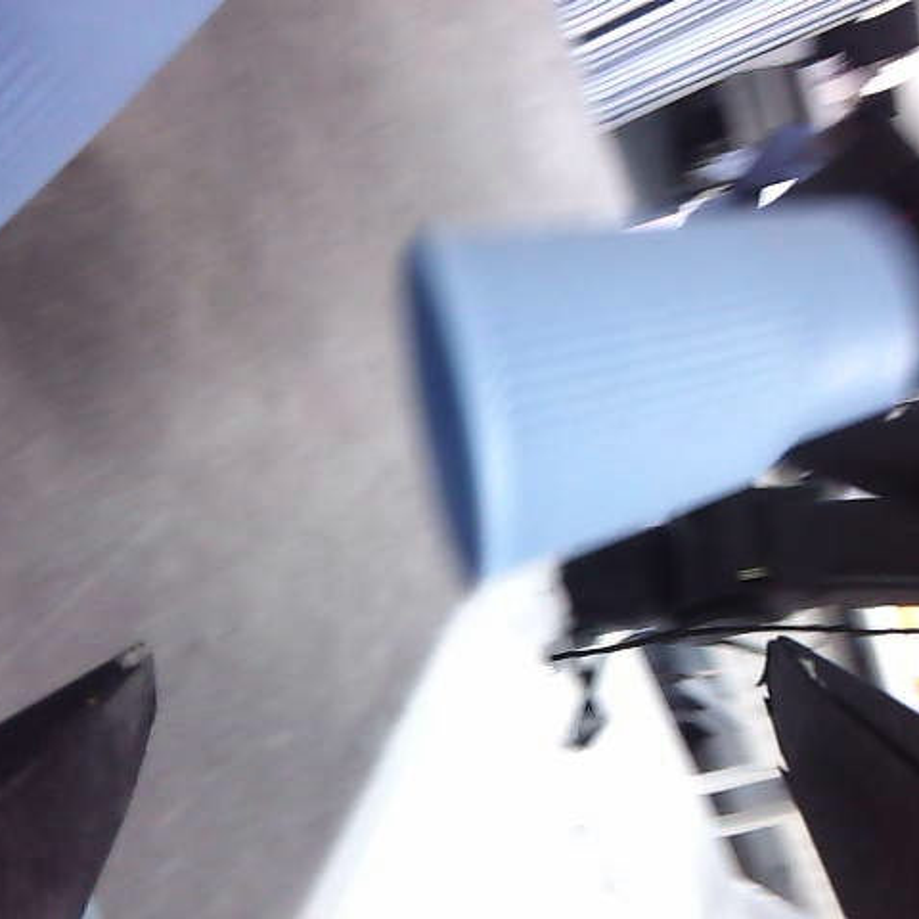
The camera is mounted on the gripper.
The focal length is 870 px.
**Question:** Identify whether the held cup near [657, 374] is left or right of the gripper in the image. Return JSON.
**Answer:** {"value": "right"}

**Question:** How far must the end effector move forward until its tips are level with the held cup near [657, 374], in cm? A rough figure will do. Return JSON.
**Answer:** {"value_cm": 3}

**Question:** In the camera's picture, would you move the gripper up or down to point at the held cup near [657, 374]? Return JSON.
**Answer:** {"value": "up"}

